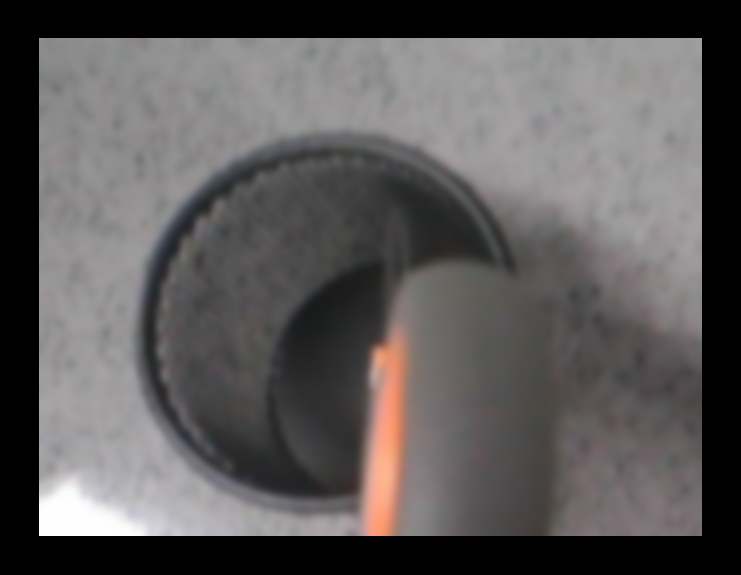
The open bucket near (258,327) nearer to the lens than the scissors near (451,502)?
No

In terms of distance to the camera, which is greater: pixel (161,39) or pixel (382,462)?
Pixel (161,39)

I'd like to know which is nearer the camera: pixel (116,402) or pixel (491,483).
Pixel (491,483)

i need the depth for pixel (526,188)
About 35.1 cm

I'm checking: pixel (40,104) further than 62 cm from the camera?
No

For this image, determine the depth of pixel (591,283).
About 33.9 cm

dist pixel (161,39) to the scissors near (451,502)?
About 34.2 cm

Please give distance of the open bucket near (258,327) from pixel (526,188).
About 9.3 cm

